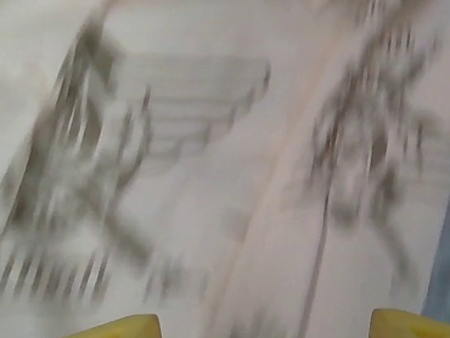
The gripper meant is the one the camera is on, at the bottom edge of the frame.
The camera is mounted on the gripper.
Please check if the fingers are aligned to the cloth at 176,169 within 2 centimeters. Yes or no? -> no
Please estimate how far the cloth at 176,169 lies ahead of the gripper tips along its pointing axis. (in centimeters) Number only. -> 9.5
